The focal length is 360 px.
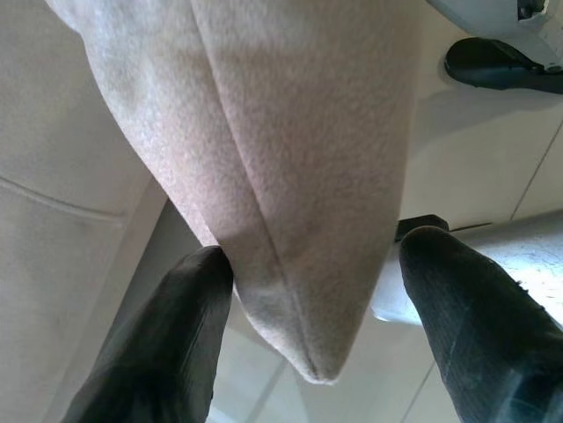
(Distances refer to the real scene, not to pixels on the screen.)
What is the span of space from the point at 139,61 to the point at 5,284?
0.305 m

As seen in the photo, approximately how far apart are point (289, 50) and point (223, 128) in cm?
1.9

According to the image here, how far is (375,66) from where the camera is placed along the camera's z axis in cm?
7.1

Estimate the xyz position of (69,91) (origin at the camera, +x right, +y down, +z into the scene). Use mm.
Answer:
(-159, -89, 262)

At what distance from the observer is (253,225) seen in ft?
0.255

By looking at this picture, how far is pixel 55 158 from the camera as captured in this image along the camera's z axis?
27.5 centimetres

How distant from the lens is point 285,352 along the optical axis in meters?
0.092

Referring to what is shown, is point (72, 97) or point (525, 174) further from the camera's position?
point (525, 174)

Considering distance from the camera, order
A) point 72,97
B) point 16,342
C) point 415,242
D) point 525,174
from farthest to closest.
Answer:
point 525,174 → point 16,342 → point 72,97 → point 415,242

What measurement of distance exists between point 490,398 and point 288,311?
0.043m

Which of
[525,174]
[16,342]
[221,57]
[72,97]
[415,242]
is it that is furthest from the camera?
[525,174]

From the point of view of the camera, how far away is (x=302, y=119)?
0.070m

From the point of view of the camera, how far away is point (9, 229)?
279mm

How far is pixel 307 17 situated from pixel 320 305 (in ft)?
0.198

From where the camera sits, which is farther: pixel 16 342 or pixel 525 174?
pixel 525 174

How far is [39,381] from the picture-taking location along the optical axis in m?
0.347

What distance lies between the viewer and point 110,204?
31.3cm

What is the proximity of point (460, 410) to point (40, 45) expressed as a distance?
0.321 meters

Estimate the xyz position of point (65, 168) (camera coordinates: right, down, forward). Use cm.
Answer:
(-17.2, -3.3, 28.0)

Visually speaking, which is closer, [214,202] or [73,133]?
[214,202]

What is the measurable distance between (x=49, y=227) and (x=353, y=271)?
0.291 metres

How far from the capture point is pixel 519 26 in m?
0.358

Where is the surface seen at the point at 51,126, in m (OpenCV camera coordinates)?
(-0.175, -0.064, 0.267)
